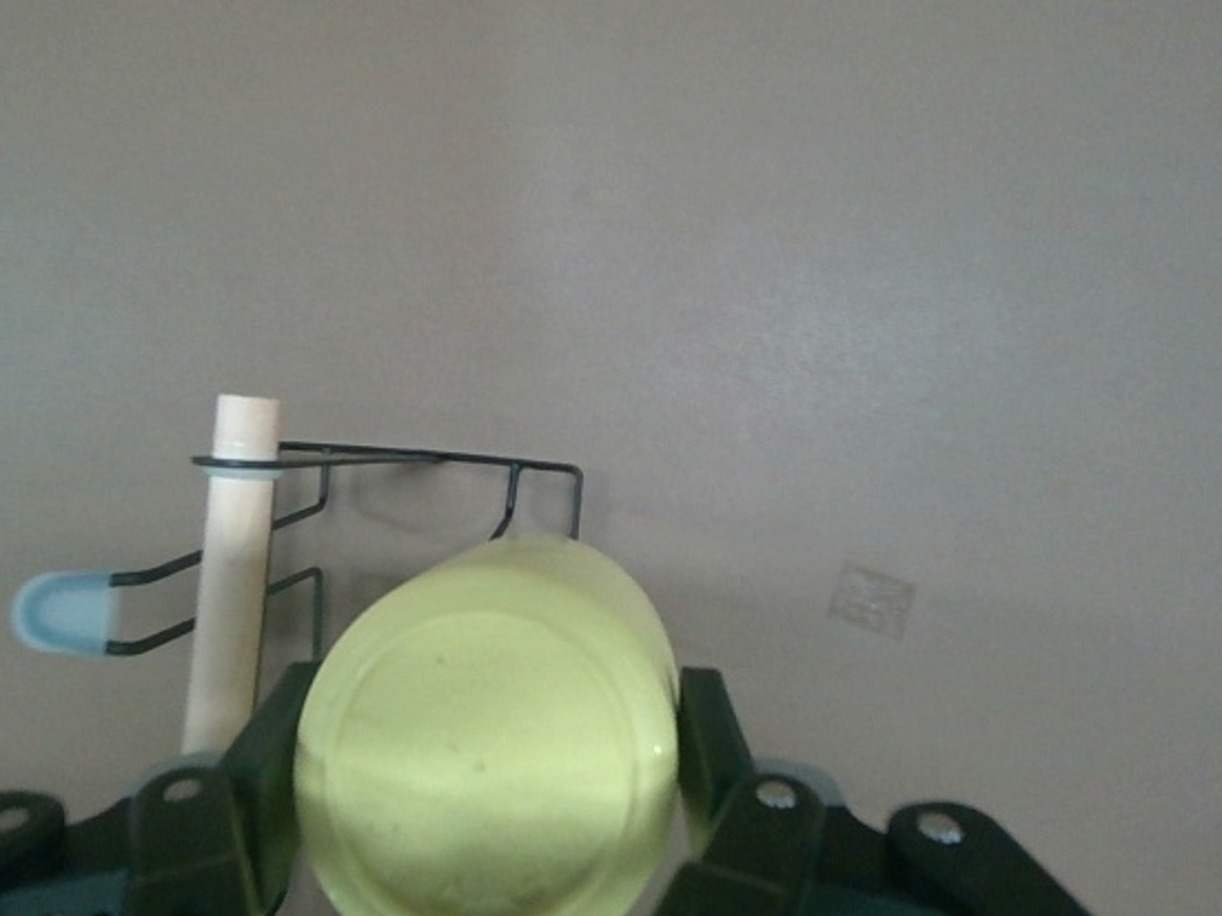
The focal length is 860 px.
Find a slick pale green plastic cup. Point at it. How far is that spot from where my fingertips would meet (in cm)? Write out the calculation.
Where the fingertips would meet: at (510, 706), depth ≈ 16.4 cm
Slick pale green plastic cup: at (484, 755), depth ≈ 11.8 cm
Ahead = object depth − fingertip depth = 11.8 − 16.4 = -4.6 cm
Right of the fingertips ≈ -0.1 cm
Down from the fingertips ≈ -1.0 cm
Distance = √(ahead² + right² + down²) = √((-4.6)² + (-0.1)² + (-1.0)²) = 4.7 cm
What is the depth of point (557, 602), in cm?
12.7
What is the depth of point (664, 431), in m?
0.348
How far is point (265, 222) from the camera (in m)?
0.369
